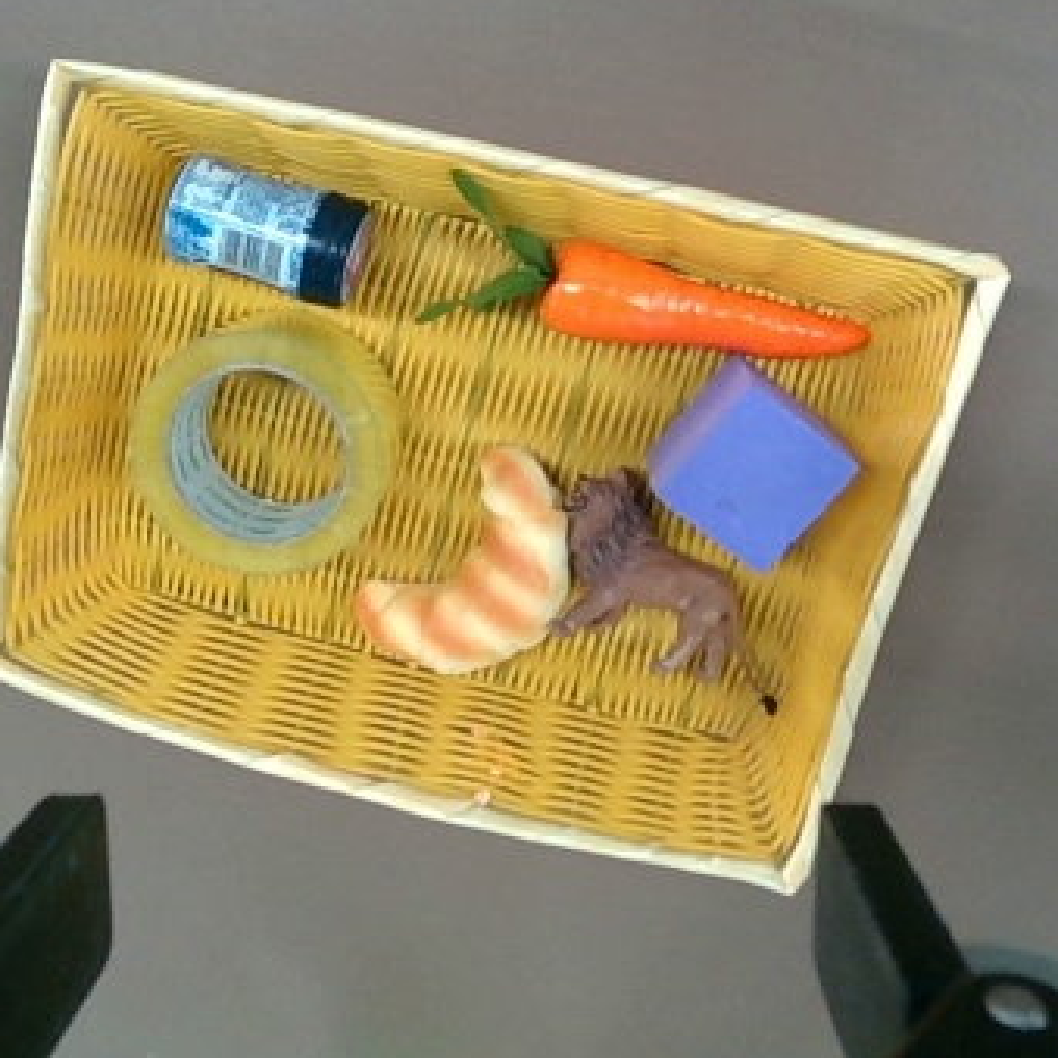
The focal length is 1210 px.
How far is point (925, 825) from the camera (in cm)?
59.5
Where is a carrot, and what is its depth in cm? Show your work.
Position in the image: (597, 291)
Edge pixels: (518, 264), (861, 346)
Size in the image = sqrt((861 - 518)**2 + (346 - 264)**2) = 353 px
Real size ~ 15.5 cm
Depth = focal length * real size / size in the image = 1210 * 15.5 / 353 = 53.1 cm
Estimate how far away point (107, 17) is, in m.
0.542
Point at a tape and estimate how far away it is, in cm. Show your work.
Position in the image: (223, 525)
Edge pixels: (152, 504), (392, 384)
Size in the image = sqrt((392 - 152)**2 + (504 - 384)**2) = 268 px
Real size ~ 11.8 cm
Depth = focal length * real size / size in the image = 1210 * 11.8 / 268 = 53.3 cm
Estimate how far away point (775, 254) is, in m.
0.501
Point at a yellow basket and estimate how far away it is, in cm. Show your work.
Position in the image: (578, 747)
Edge pixels: (13, 383), (899, 578)
Size in the image = sqrt((899 - 13)**2 + (578 - 383)**2) = 907 px
Real size ~ 38.4 cm
Depth = focal length * real size / size in the image = 1210 * 38.4 / 907 = 51.2 cm
